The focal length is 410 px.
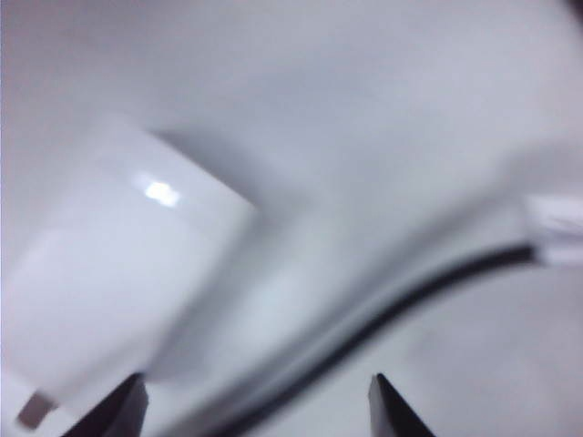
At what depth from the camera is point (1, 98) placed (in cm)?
12.9

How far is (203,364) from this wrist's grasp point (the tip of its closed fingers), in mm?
47

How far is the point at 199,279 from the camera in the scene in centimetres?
12.7

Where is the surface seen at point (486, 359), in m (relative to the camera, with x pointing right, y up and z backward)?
(0.066, -0.050, -0.145)

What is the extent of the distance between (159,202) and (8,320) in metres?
0.055

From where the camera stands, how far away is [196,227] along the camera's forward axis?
126 mm

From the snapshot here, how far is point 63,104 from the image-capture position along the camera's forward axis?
13.2cm

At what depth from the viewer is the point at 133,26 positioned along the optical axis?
0.443 feet

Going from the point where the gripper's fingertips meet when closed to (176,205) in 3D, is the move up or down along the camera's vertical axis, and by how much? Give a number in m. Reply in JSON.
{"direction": "up", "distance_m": 0.041}

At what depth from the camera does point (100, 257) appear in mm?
123

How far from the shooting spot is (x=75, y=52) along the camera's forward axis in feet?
0.436

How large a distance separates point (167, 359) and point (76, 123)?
8.1 centimetres

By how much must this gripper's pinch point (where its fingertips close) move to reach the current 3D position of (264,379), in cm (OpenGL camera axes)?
(-0.2, -1.7, -4.2)

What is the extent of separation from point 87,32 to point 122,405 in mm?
113

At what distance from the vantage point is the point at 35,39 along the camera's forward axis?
131mm

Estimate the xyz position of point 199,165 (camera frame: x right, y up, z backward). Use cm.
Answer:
(-3.2, 1.7, -13.5)

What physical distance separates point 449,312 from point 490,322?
0.050 ft

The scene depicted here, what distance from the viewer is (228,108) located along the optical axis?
0.454 ft

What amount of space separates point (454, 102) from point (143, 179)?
0.360ft

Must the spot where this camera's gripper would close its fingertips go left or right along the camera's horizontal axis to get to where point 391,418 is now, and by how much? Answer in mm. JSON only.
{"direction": "right", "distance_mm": 29}

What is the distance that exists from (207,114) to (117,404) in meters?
0.090

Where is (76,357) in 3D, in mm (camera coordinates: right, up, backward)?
(-65, -42, -124)
